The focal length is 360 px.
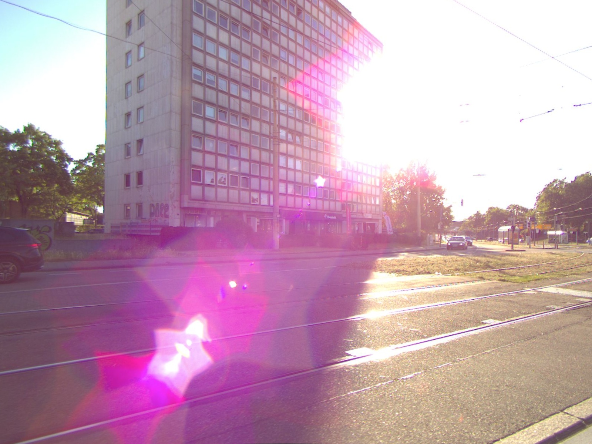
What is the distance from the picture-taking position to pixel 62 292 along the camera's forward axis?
8255mm

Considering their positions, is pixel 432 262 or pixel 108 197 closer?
pixel 432 262

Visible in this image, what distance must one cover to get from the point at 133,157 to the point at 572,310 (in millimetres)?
35825

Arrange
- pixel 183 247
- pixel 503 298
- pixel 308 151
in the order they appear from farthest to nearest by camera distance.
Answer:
pixel 308 151 → pixel 183 247 → pixel 503 298

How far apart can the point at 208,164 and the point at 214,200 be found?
3.27 m

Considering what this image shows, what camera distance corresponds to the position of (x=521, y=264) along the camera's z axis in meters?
16.6

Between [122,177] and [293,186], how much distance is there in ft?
60.7

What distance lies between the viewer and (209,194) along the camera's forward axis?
33820 mm

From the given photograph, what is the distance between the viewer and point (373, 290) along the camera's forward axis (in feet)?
27.5

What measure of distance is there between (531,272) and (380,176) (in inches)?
1915

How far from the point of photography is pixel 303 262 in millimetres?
17321

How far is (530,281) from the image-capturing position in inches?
423

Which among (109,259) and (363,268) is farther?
(109,259)

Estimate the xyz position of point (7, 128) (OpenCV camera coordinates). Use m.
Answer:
(-31.15, -9.69, 38.63)

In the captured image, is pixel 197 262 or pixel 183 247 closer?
pixel 197 262

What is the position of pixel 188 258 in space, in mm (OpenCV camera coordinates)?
(-5328, 1743, 17897)

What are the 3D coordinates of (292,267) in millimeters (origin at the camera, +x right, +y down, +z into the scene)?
(-161, 1777, 14825)

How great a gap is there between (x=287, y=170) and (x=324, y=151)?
26.4ft

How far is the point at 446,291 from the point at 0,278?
12.7m

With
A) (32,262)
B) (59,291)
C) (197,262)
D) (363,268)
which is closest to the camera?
(59,291)

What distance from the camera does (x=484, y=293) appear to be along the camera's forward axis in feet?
27.5

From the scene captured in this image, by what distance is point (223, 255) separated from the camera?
19593mm

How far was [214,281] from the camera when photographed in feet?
33.5
